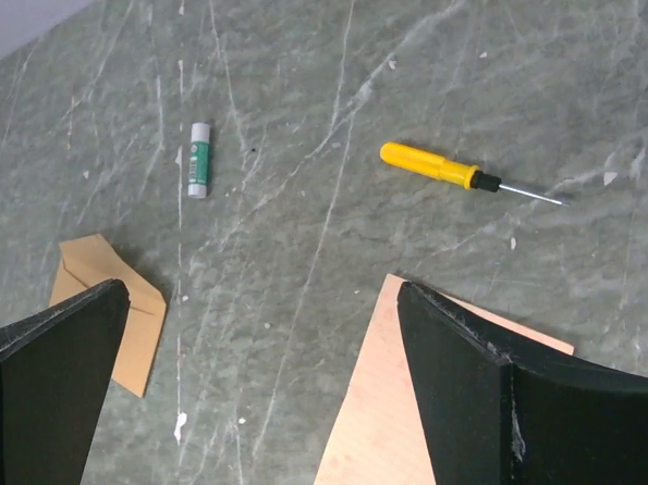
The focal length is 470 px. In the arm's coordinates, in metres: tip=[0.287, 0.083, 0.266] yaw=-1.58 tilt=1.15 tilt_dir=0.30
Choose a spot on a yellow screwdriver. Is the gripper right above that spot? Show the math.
Yellow screwdriver: at (412, 159)
Where the gripper would land: (466, 308)
Error right in the picture ≈ -0.029 m
Error up in the picture ≈ 0.119 m
Picture right, in the arm's axes = (cos(yaw), sin(yaw)) = (cos(-1.58), sin(-1.58)) = (-0.009, -1.000)
Picture up, in the arm's axes = (-sin(yaw), cos(yaw)) = (1.000, -0.009)
Move = error right · picture right + error up · picture up = -0.029 · (-0.009, -1.000) + 0.119 · (1.000, -0.009) = (0.119, 0.028) m
New position = tip + move = (0.287, 0.083) + (0.119, 0.028) = (0.406, 0.111) m
Length of the move = √(0.119² + 0.028²) = 0.122 m
Lined up (within 0.02 m)? 0.122 ≥ 0.02, so no
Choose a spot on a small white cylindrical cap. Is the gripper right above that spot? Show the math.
Small white cylindrical cap: at (199, 128)
Where the gripper would land: (466, 308)
Error right in the picture ≈ -0.260 m
Error up in the picture ≈ 0.198 m
Picture right, in the arm's axes = (cos(yaw), sin(yaw)) = (cos(-1.58), sin(-1.58)) = (-0.009, -1.000)
Picture up, in the arm's axes = (-sin(yaw), cos(yaw)) = (1.000, -0.009)
Move = error right · picture right + error up · picture up = -0.260 · (-0.009, -1.000) + 0.198 · (1.000, -0.009) = (0.200, 0.258) m
New position = tip + move = (0.287, 0.083) + (0.200, 0.258) = (0.487, 0.341) m
Length of the move = √(0.200² + 0.258²) = 0.326 m
Lined up (within 0.02 m)? 0.326 ≥ 0.02, so no
